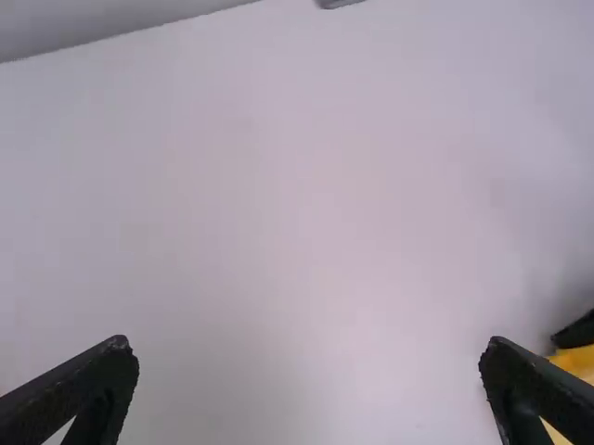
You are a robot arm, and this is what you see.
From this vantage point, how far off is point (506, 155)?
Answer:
Roughly 30.9 cm from the viewpoint.
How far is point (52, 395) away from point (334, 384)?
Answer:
~18.9 cm
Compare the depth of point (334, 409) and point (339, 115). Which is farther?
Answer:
Point (339, 115), it's more distant.
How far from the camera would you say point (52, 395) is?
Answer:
Roughly 6.5 cm from the viewpoint.
